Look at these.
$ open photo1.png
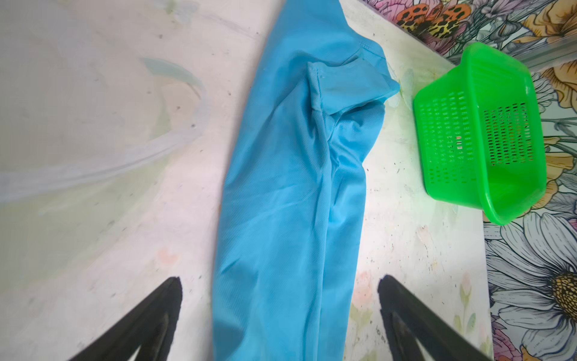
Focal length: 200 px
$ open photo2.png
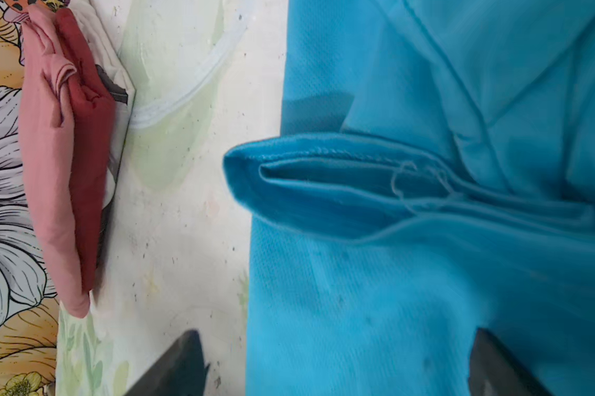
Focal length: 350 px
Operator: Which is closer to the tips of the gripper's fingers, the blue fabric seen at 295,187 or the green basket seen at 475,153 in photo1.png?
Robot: The blue fabric
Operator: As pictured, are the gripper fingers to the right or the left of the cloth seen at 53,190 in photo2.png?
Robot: Right
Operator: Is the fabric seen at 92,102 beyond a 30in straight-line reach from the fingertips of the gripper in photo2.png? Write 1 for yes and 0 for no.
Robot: 0
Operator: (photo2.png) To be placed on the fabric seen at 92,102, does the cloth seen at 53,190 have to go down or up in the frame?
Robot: Up
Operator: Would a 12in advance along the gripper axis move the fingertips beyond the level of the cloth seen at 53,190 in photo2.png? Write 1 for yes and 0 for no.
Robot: 1
